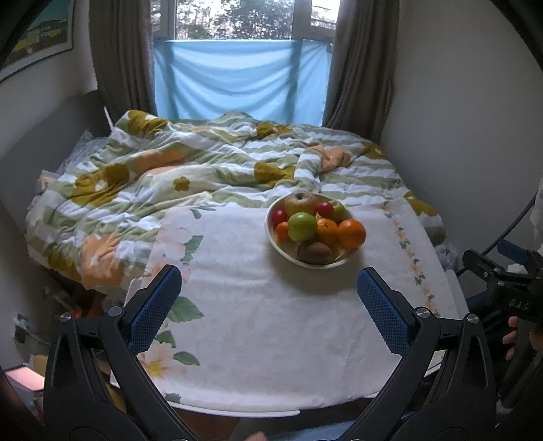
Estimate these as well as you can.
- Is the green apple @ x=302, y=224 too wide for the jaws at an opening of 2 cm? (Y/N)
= Y
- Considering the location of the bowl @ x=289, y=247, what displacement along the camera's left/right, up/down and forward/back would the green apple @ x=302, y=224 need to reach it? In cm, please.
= 1.8 to the left, then 4.8 down, then 4.7 forward
